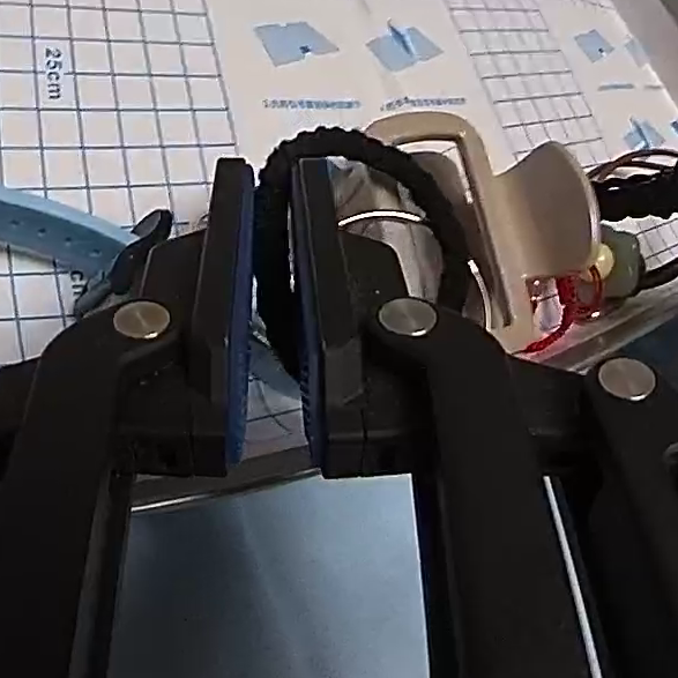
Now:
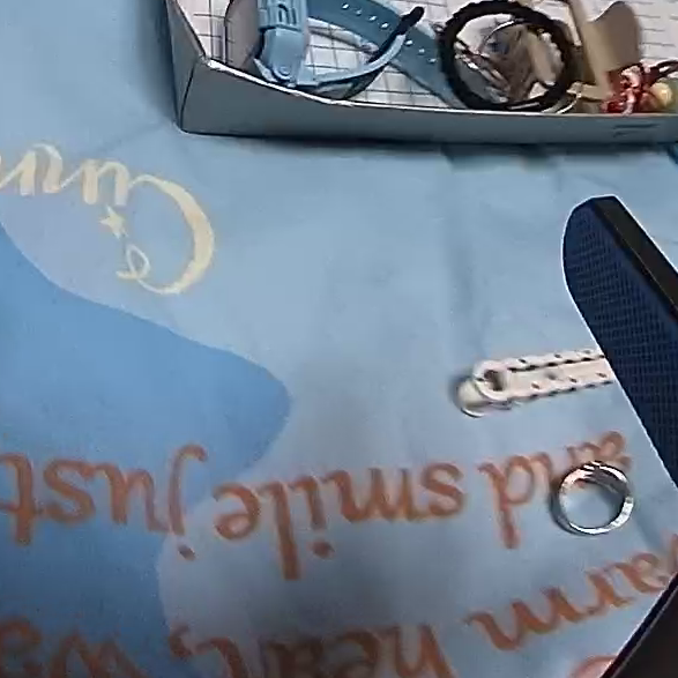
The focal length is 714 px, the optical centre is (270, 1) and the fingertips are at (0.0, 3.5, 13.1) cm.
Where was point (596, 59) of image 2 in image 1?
[507, 248]
